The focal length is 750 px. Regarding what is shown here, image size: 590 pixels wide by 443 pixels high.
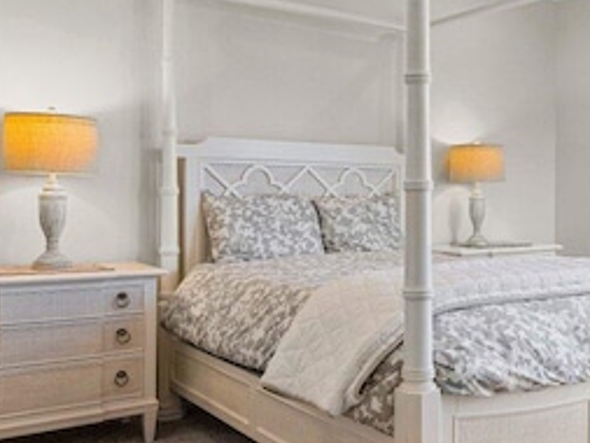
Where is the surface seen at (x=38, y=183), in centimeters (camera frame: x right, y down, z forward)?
(-108, -17, 359)

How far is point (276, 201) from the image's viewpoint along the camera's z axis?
381 centimetres

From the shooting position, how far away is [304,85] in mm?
4192

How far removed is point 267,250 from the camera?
3.65 meters

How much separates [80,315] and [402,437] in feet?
5.39

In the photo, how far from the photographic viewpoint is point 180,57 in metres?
3.89

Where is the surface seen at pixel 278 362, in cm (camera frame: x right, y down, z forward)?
(-4, 45, 247)

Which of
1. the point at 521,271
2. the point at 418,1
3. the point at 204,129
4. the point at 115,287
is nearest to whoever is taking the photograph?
the point at 418,1

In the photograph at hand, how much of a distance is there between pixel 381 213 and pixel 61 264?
155 centimetres

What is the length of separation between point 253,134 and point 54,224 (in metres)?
1.15

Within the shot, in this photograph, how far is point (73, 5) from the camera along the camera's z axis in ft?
11.9

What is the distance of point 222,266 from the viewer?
11.4 ft

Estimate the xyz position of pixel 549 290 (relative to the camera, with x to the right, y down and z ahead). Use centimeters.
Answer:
(83, 23, 233)

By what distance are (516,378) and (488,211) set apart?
3.00 metres

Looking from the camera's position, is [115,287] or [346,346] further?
[115,287]

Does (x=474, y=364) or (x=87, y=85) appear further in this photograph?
(x=87, y=85)

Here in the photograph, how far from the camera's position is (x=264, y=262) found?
3.48 meters

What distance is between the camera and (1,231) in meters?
3.51

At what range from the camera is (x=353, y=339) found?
2204 mm

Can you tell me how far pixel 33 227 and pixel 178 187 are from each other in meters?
0.65

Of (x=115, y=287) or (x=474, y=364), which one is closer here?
(x=474, y=364)

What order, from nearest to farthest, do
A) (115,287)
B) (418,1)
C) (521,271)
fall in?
(418,1) → (521,271) → (115,287)

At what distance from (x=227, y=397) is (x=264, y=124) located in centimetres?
157
